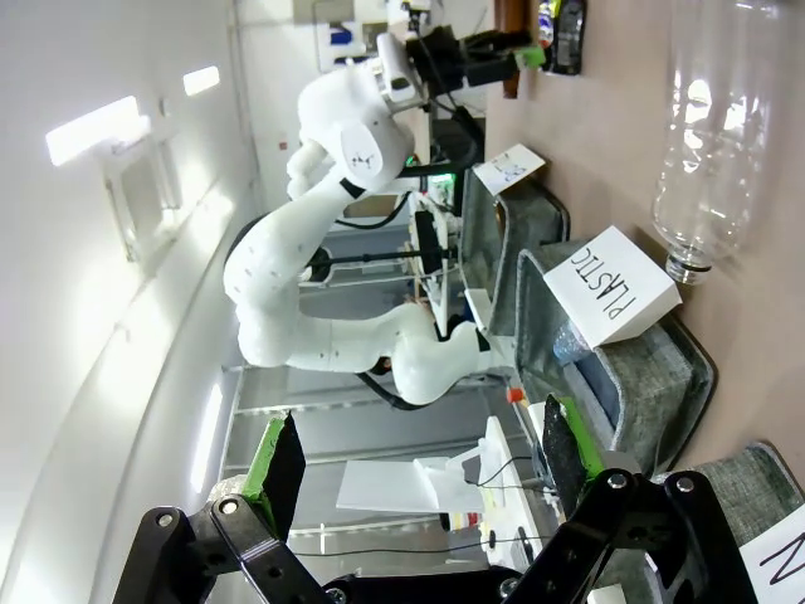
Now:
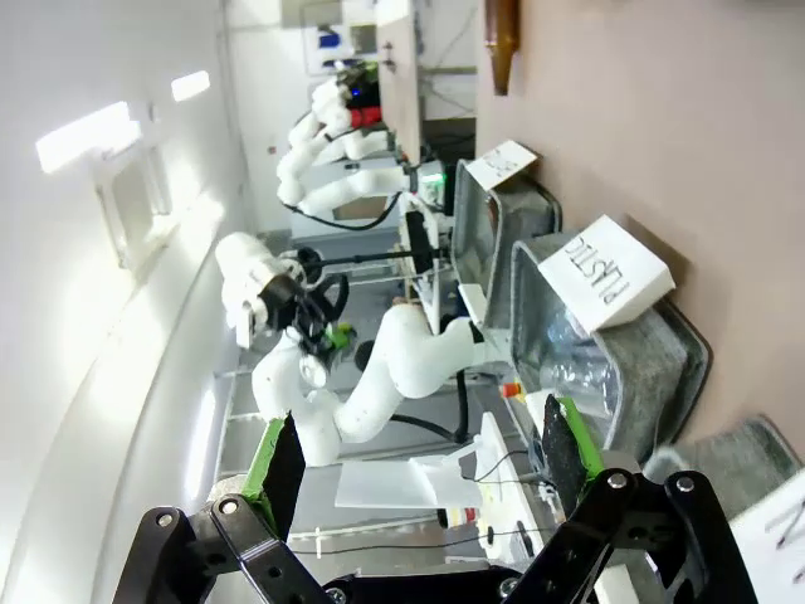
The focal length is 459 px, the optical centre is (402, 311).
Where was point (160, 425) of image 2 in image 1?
[165, 420]
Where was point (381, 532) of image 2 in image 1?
[385, 531]
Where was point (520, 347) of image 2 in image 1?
[524, 356]
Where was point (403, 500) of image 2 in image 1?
[405, 502]
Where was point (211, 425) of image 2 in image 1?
[217, 420]
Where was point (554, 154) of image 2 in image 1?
[563, 159]
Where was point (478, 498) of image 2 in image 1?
[481, 503]
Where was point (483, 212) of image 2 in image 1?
[491, 215]
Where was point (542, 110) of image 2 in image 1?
[552, 114]
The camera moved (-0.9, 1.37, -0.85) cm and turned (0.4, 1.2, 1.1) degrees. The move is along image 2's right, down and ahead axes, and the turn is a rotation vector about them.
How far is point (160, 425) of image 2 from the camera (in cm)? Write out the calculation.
Same point in image 1: (165, 420)
Lens distortion: too large to triangulate
Depth by eye: about 264.8 cm
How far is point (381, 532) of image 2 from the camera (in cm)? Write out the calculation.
Same point in image 1: (385, 531)
Lens distortion: too large to triangulate
Depth by eye: about 306.0 cm
